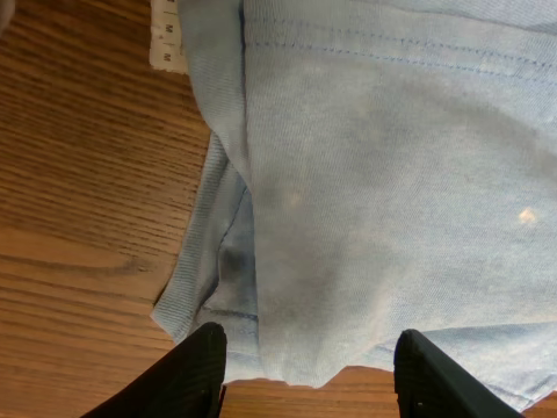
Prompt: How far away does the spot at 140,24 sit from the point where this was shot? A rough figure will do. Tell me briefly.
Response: The spot at 140,24 sits 12 centimetres from the camera.

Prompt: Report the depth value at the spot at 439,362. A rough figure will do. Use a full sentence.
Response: The photo places the spot at 439,362 at a depth of 7 centimetres.

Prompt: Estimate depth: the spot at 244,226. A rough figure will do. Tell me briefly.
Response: The spot at 244,226 is at a depth of 15 centimetres.

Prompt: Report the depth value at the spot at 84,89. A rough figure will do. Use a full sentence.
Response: Looking through the camera, the spot at 84,89 is about 13 centimetres away.

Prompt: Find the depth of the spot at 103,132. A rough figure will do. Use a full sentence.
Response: From where the picture was taken, the spot at 103,132 is about 14 centimetres away.

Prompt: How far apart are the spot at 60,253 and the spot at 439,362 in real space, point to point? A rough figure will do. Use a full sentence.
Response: A straight line from the spot at 60,253 to the spot at 439,362 would be 15 centimetres long.

